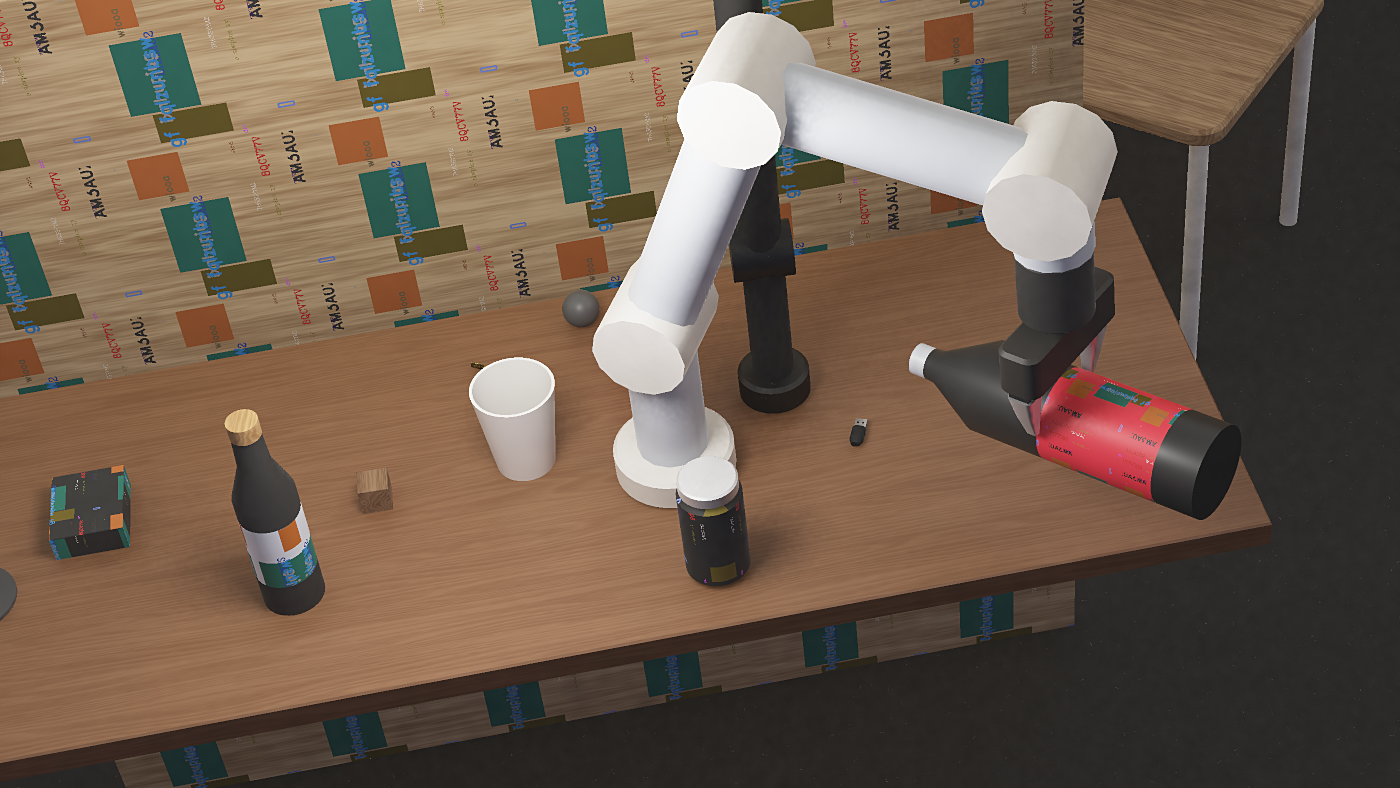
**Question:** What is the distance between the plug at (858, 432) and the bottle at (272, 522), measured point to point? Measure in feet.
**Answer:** 1.9 feet

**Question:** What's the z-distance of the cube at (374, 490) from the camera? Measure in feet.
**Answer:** 7.9 feet

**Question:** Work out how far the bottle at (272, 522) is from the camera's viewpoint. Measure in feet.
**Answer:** 7.4 feet

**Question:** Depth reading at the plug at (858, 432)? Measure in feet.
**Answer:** 8.0 feet

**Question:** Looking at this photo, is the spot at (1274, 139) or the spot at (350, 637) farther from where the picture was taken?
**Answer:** The spot at (1274, 139)

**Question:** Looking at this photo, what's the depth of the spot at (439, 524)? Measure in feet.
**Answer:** 7.9 feet

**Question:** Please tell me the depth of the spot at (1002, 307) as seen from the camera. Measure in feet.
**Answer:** 8.4 feet

